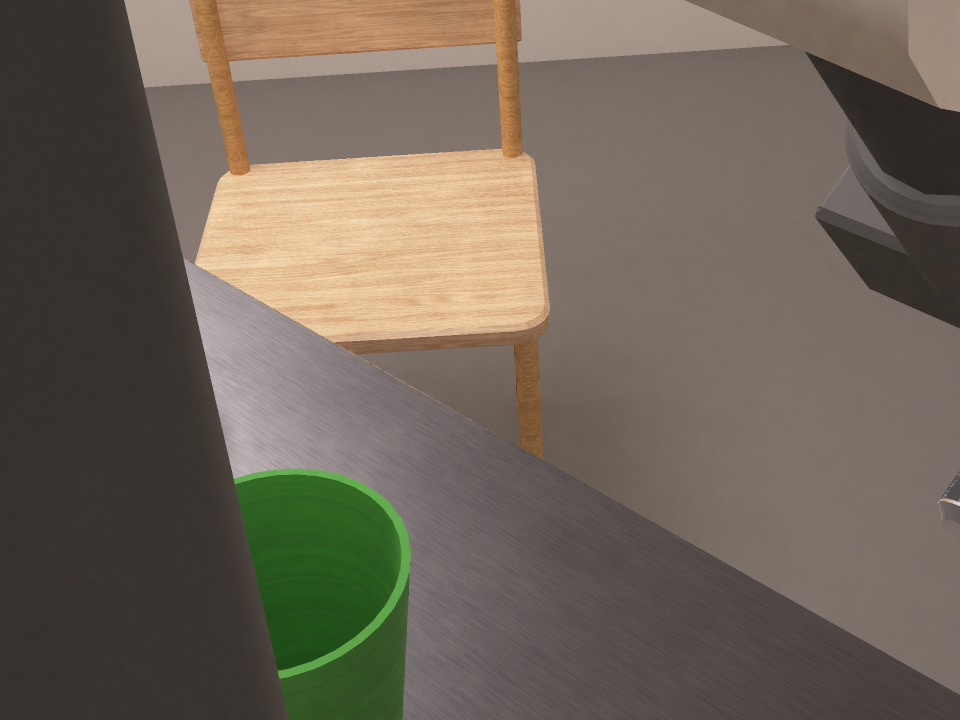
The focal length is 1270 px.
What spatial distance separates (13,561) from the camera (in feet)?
0.416

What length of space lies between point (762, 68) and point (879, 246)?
107.31 inches

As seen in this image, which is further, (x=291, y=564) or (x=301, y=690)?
(x=291, y=564)

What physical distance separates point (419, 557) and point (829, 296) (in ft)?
5.900

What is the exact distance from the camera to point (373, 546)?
439mm

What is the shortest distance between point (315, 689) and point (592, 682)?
14.5 centimetres

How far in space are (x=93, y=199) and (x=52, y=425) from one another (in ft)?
0.073

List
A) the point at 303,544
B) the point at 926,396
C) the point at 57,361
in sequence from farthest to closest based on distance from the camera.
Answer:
1. the point at 926,396
2. the point at 303,544
3. the point at 57,361

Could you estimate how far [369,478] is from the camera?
586 millimetres

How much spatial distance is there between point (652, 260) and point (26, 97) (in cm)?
226.4

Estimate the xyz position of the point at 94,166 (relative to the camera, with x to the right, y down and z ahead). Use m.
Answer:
(-0.035, -0.018, 0.116)

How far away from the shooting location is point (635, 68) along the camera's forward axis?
116.39 inches

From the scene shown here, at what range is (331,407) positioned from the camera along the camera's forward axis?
628 millimetres

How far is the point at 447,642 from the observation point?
1.668 feet

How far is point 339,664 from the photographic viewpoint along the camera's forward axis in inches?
14.90

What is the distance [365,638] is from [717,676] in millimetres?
169

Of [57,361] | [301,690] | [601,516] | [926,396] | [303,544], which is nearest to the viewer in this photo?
[57,361]

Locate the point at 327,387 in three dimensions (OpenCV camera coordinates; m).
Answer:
(-0.077, 0.014, 0.640)

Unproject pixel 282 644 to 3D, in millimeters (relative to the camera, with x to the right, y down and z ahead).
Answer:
(-74, 107, 477)

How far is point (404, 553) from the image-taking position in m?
0.407

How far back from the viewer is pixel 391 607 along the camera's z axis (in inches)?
15.34

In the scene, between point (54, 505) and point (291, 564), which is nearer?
point (54, 505)
